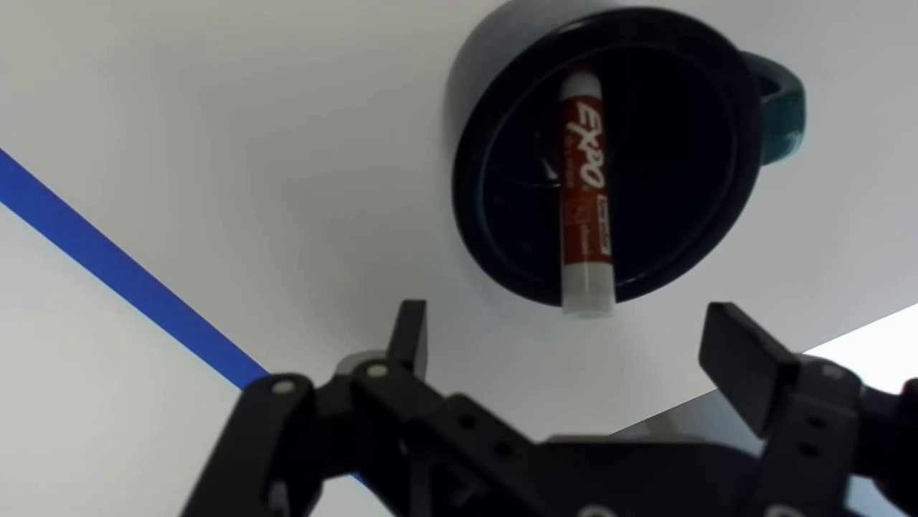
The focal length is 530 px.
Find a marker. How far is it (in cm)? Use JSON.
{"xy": [588, 275], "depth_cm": 17.6}
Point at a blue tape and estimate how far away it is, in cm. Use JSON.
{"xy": [26, 196], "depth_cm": 24.5}
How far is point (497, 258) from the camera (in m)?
0.178
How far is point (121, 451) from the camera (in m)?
0.348
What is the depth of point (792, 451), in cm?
8.4
